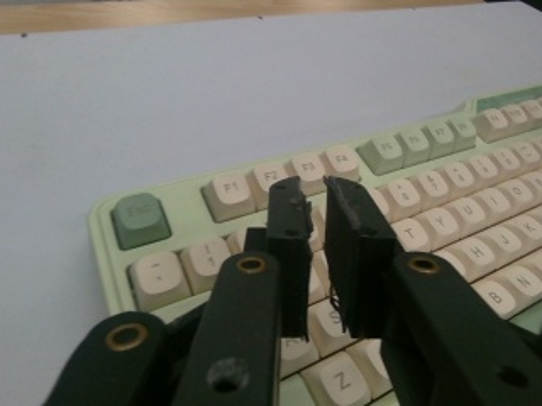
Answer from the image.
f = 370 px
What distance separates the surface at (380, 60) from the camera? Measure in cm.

33.0

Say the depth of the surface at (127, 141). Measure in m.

0.218

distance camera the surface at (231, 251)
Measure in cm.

13.9

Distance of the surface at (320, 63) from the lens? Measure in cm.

31.0

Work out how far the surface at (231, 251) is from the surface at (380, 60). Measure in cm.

26.7

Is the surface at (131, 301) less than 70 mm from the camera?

No.

